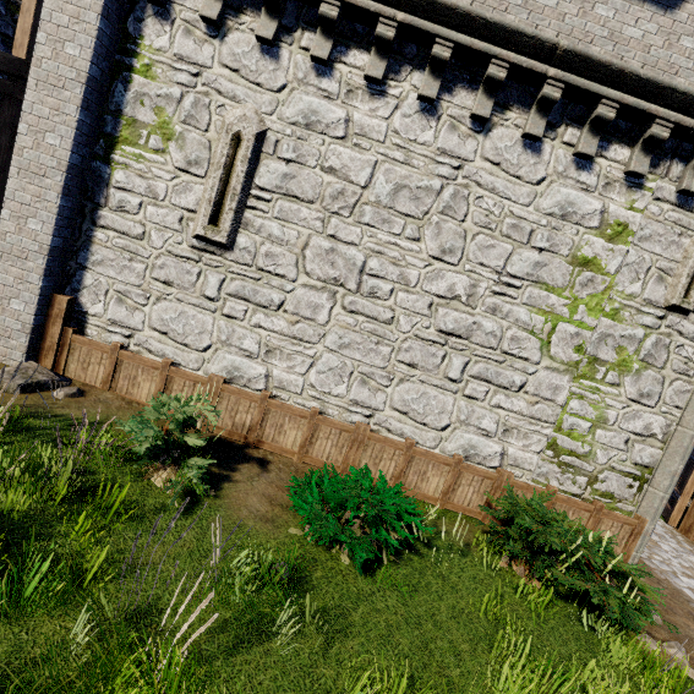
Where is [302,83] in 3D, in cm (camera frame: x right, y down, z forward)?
(-78, -473, 698)

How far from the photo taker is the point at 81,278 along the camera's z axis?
769 centimetres

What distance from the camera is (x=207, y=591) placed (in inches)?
161

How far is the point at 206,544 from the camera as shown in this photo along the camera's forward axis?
5074 mm

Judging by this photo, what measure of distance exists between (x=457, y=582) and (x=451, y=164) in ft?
22.9

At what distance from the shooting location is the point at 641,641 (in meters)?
5.37

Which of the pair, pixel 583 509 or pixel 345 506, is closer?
pixel 345 506

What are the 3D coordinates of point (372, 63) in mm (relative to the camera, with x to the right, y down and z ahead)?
(456, -4961, 6737)

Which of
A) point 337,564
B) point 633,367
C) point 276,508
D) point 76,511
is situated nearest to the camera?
point 76,511

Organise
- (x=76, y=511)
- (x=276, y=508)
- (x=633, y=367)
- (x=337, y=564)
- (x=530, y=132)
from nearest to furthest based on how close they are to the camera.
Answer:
(x=76, y=511)
(x=337, y=564)
(x=276, y=508)
(x=530, y=132)
(x=633, y=367)

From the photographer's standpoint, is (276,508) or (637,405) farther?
(637,405)

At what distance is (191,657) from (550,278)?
7.66 meters

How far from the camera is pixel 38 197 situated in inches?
275

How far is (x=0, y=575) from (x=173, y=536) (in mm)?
1630

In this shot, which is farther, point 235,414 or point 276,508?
point 235,414

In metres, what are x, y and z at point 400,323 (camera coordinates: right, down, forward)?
(1.06, -0.46, 7.58)

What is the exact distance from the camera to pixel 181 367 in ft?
25.9

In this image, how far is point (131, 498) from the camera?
5.35m

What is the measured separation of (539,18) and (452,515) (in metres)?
8.91

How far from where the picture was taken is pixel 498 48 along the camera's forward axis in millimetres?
6374

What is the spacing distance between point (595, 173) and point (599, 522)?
681 cm

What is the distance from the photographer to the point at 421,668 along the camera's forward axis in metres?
4.32

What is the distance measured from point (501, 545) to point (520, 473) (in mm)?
1748
